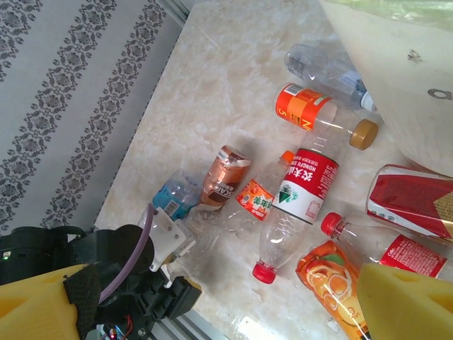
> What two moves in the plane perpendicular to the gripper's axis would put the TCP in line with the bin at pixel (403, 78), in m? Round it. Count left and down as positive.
-0.10, -0.05
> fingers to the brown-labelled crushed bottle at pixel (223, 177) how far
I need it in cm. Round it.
38
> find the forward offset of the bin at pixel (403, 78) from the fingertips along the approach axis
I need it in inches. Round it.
4
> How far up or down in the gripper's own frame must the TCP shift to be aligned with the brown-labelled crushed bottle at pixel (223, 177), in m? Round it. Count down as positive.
0.14
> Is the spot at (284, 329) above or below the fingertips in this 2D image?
below
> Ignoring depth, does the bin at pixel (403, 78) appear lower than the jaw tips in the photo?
no
